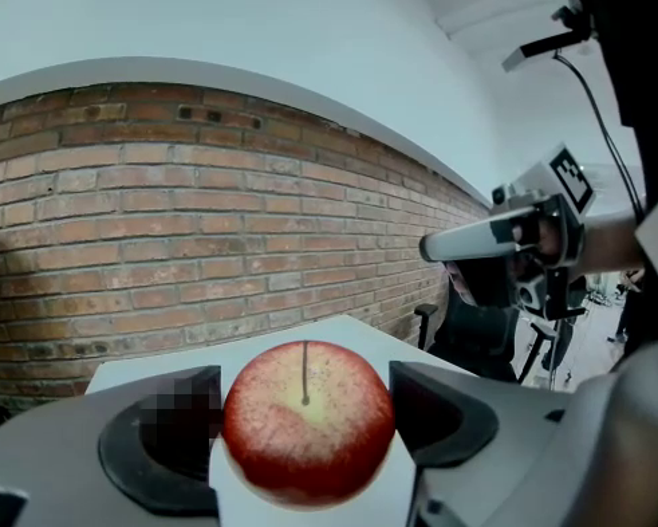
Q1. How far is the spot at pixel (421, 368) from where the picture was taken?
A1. 9 cm

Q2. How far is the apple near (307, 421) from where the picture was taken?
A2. 7 cm

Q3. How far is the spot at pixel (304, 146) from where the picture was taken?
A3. 59 cm

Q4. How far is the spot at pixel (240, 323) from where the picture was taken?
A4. 53 cm

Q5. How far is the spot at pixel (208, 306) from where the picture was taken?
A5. 47 cm

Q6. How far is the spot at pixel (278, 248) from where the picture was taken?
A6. 57 cm

